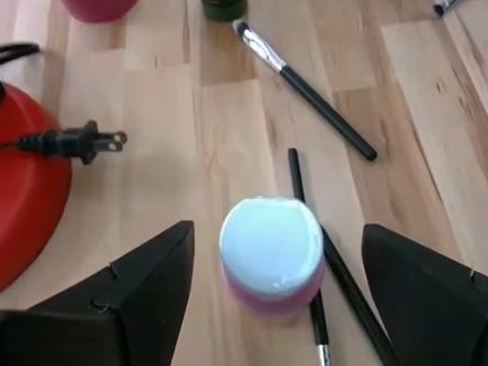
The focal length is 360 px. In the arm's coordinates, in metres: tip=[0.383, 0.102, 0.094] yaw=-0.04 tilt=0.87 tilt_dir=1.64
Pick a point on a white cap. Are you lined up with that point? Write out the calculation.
White cap: pixel (271, 230)
Where the gripper would land if lowered straight down: (281, 245)
Gap right in the image ≈ -0.002 m
Gap up in the image ≈ -0.001 m
Image right, in the arm's axes = (cos(yaw), sin(yaw)) = (cos(-0.04), sin(-0.04)) = (0.999, -0.040)
Image up, in the arm's axes = (-sin(yaw), cos(yaw)) = (0.040, 0.999)
Move = gap right × image right + gap up × image up = -0.002 × (0.999, -0.040) + (-0.001) × (0.040, 0.999) = (-0.002, -0.001) m
Goal = tip + move = (0.383, 0.102) + (-0.002, -0.001) = (0.381, 0.101) m
Length of the move = √((-0.002)² + (-0.001)²) = 0.002 m
Lined up (within 0.02 m)? 0.002 < 0.02, so yes
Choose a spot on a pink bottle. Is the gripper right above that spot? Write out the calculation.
Pink bottle: pixel (99, 1)
Where the gripper would land if lowered straight down: (281, 245)
Gap right in the image ≈ -0.122 m
Gap up in the image ≈ 0.198 m
Image right, in the arm's axes = (cos(yaw), sin(yaw)) = (cos(-0.04), sin(-0.04)) = (0.999, -0.040)
Image up, in the arm's axes = (-sin(yaw), cos(yaw)) = (0.040, 0.999)
Move = gap right × image right + gap up × image up = -0.122 × (0.999, -0.040) + 0.198 × (0.040, 0.999) = (-0.114, 0.203) m
Goal = tip + move = (0.383, 0.102) + (-0.114, 0.203) = (0.269, 0.305) m
Length of the move = √((-0.114)² + 0.203²) = 0.233 m
Lined up (within 0.02 m)? 0.233 ≥ 0.02, so no
